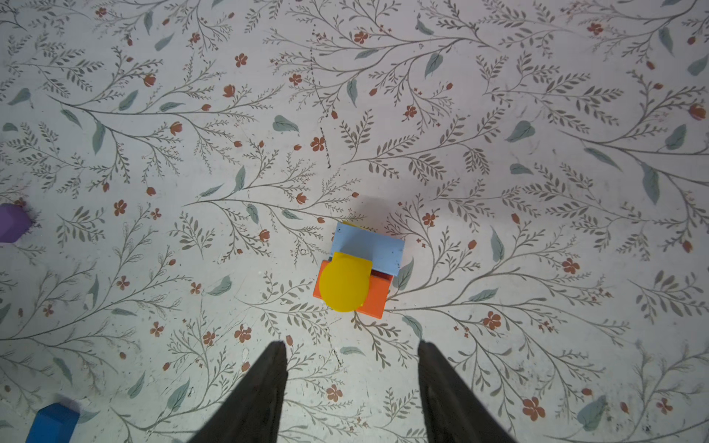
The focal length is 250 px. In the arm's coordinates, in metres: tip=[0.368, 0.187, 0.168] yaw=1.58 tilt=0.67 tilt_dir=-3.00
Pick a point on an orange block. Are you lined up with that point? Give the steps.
Orange block: at (380, 280)
Spot straight below the gripper: (363, 309)
Gap right in the picture ~ 0.014 m
Gap up in the picture ~ 0.021 m
Picture right, in the arm's axes = (cos(yaw), sin(yaw)) = (cos(1.58), sin(1.58)) = (-0.009, 1.000)
Picture up, in the arm's axes = (-sin(yaw), cos(yaw)) = (-1.000, -0.009)
Move = gap right * picture right + gap up * picture up = 0.014 * (-0.009, 1.000) + 0.021 * (-1.000, -0.009) = (-0.021, 0.014) m
Goal = tip + move = (0.368, 0.187) + (-0.021, 0.014) = (0.347, 0.201) m
Distance to move = sqrt((-0.021)**2 + 0.014**2) = 0.025 m
Lined up (within 0.02 m)? 0.025 >= 0.02, so no
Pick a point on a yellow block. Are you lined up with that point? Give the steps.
Yellow block: at (345, 274)
Spot straight below the gripper: (363, 309)
Gap right in the picture ~ -0.007 m
Gap up in the picture ~ 0.027 m
Picture right, in the arm's axes = (cos(yaw), sin(yaw)) = (cos(1.58), sin(1.58)) = (-0.009, 1.000)
Picture up, in the arm's axes = (-sin(yaw), cos(yaw)) = (-1.000, -0.009)
Move = gap right * picture right + gap up * picture up = -0.007 * (-0.009, 1.000) + 0.027 * (-1.000, -0.009) = (-0.027, -0.007) m
Goal = tip + move = (0.368, 0.187) + (-0.027, -0.007) = (0.341, 0.180) m
Distance to move = sqrt((-0.027)**2 + (-0.007)**2) = 0.028 m
Lined up (within 0.02 m)? 0.028 >= 0.02, so no
